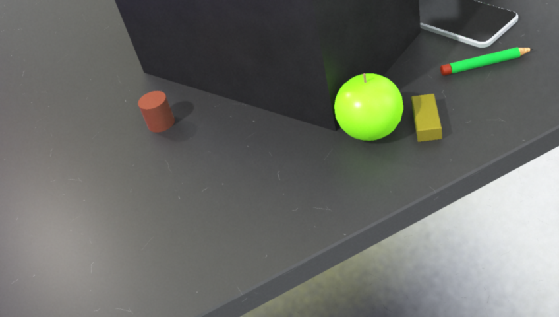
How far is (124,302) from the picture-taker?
0.607 meters

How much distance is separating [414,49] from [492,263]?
73.2cm

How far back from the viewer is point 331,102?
27.40 inches

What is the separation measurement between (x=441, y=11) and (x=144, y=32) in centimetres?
36.9

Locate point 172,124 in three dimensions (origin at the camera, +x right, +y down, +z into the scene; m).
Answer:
(-0.126, -0.040, 0.786)

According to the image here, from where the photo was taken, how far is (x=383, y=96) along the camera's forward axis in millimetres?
659

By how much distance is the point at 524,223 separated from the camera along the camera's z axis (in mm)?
1442

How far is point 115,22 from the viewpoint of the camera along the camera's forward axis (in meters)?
0.999

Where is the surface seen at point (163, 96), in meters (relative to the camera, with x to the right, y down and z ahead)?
(-0.134, -0.072, 0.771)

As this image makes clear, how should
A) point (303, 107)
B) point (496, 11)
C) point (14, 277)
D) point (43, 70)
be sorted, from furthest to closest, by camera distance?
point (43, 70) > point (496, 11) > point (303, 107) > point (14, 277)

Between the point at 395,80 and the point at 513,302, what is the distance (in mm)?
734

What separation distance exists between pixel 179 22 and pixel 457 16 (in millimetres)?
339

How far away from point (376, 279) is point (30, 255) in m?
0.880

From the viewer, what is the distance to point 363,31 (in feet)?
2.327

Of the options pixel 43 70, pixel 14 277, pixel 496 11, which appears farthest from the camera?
pixel 43 70

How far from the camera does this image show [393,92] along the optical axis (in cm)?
66.7

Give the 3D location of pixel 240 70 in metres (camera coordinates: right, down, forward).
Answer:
(-0.043, -0.098, 0.752)

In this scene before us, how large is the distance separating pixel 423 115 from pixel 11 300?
0.445 meters

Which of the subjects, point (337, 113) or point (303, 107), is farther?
point (303, 107)

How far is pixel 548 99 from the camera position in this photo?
695 millimetres

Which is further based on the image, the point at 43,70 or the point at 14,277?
the point at 43,70

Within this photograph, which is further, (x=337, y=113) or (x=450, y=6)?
(x=450, y=6)

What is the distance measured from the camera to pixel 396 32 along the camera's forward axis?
0.773 meters
